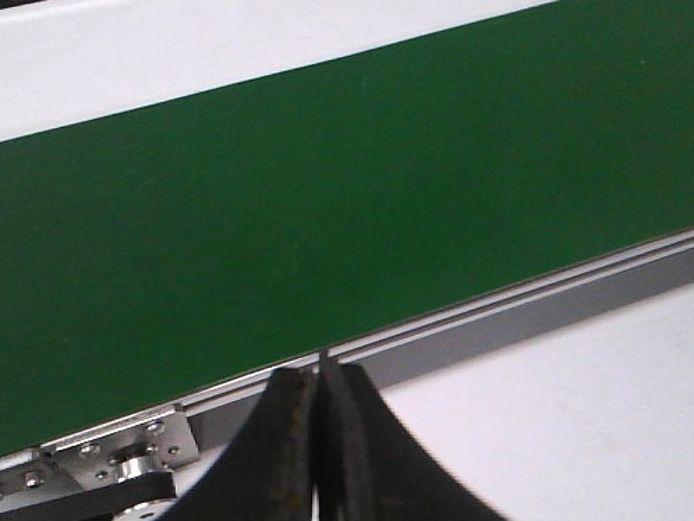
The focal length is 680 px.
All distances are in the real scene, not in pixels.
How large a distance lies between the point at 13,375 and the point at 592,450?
0.841ft

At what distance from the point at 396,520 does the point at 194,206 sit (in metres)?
0.249

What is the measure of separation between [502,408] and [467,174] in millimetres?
114

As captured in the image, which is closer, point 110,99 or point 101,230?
point 101,230

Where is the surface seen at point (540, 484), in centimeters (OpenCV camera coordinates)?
(8.7, 10.2, 31.8)

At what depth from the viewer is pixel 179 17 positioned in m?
0.468

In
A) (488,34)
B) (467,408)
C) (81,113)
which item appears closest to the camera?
(467,408)

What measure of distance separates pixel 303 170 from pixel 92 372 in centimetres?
12.8

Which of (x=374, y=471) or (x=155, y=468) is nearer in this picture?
(x=374, y=471)

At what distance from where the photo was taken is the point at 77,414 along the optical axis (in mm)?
253

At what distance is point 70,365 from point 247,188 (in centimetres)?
10.8

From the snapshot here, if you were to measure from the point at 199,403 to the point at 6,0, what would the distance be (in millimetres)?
358

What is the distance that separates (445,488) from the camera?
7.9 cm

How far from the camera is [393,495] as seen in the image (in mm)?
77

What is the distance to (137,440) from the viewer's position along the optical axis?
0.874ft

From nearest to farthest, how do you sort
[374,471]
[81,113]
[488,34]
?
[374,471]
[488,34]
[81,113]

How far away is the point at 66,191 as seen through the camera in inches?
12.00

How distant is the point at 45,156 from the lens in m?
0.314

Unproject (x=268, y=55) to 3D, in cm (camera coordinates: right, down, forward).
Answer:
(-5.3, -13.7, 45.4)

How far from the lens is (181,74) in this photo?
0.441m

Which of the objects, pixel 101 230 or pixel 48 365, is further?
pixel 101 230

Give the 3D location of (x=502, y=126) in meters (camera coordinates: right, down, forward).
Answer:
(0.075, -0.065, 0.336)

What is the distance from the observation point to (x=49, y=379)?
259mm
